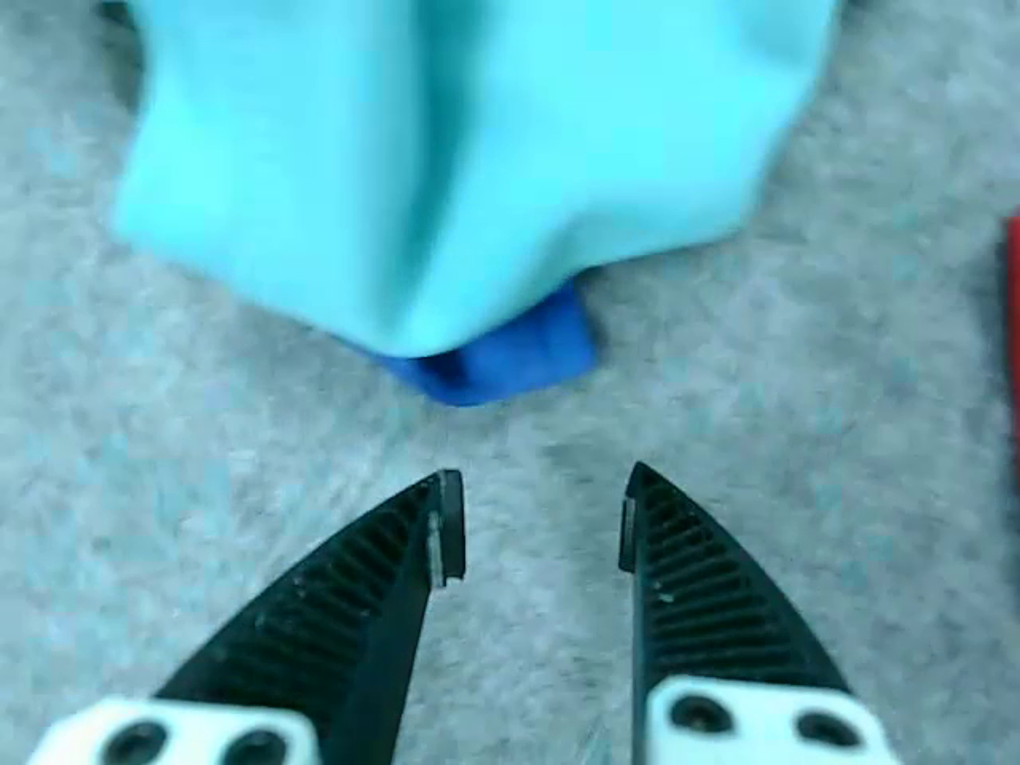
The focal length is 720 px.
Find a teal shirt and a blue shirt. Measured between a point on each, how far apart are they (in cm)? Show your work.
Teal shirt: pixel (464, 144), depth ≈ 10.7 cm
Blue shirt: pixel (502, 356), depth ≈ 15.0 cm
Difference in the image plane ≈ 3.1 cm
Depth difference = 15.0 - 10.7 = 4.3 cm
Distance = √(difference in the image plane² + depth difference²) = √(3.1² + 4.3²) = 5.3 cm
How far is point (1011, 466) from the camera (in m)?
0.174
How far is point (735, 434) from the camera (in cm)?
17.0
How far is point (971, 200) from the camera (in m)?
0.167
